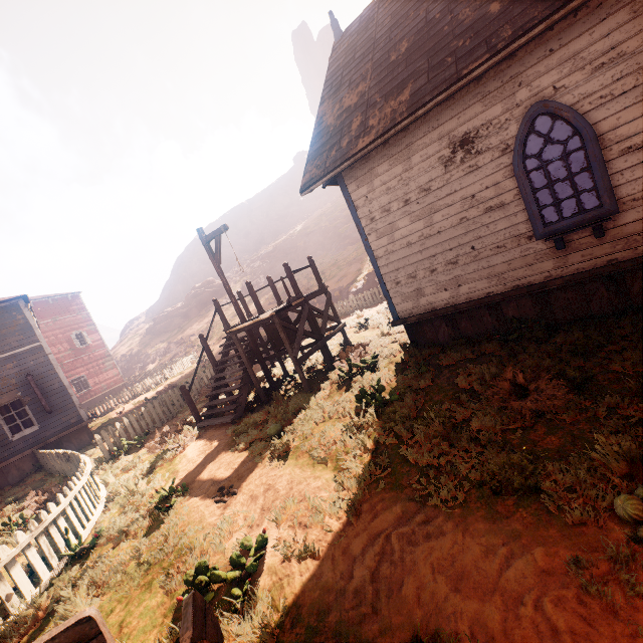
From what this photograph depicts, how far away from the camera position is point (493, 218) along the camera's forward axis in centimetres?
639

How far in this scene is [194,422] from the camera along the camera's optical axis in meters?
10.4

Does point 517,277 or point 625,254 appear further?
point 517,277

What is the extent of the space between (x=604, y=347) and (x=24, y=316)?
64.2 ft

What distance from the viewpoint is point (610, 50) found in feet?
15.8

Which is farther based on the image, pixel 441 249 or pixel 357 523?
pixel 441 249

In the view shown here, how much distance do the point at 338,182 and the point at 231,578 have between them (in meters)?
7.82

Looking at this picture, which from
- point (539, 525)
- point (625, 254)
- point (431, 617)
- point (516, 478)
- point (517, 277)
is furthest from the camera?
point (517, 277)

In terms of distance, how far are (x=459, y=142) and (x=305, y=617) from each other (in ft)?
25.0

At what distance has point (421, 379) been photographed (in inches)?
255

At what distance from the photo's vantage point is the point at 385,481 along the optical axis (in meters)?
4.21

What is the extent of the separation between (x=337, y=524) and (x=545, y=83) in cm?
742

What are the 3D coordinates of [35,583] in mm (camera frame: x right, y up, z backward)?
(-4796, -4391, -5395)

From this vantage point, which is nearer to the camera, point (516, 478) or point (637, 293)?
point (516, 478)

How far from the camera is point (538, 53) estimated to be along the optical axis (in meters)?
5.25

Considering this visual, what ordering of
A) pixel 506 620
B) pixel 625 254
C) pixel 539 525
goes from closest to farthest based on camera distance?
pixel 506 620 < pixel 539 525 < pixel 625 254

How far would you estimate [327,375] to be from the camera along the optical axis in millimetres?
9250

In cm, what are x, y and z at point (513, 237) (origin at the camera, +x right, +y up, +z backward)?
(379, 165, -633)

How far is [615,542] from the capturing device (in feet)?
8.21

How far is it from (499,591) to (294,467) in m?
3.52

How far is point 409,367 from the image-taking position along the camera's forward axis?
24.1ft

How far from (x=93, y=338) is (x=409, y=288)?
115 feet

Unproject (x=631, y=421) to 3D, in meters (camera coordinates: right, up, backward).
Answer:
(3.37, -1.09, -3.49)
